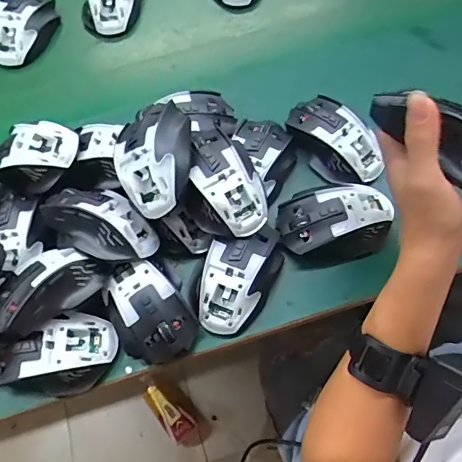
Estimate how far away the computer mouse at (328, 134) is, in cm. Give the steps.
Edges: (317, 95), (370, 184)
True size: about 11.1 cm
Size in pixels = sqrt((370 - 317)^2 + (184 - 95)^2) = 104 px
Focal length: about 460 px
Depth = focal length * true size / size in pixels = 460 * 11.1 / 104 = 49.1 cm
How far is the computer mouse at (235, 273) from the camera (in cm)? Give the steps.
Edges: (266, 224), (221, 336)
True size: about 11.4 cm
Size in pixels = sqrt((266 - 221)^2 + (336 - 224)^2) = 121 px
Depth = focal length * true size / size in pixels = 460 * 11.4 / 121 = 43.3 cm
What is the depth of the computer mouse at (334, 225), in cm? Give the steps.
Edges: (277, 230), (394, 210)
True size: about 11.8 cm
Size in pixels = sqrt((394 - 277)^2 + (230 - 210)^2) = 119 px
Depth = focal length * true size / size in pixels = 460 * 11.8 / 119 = 45.6 cm
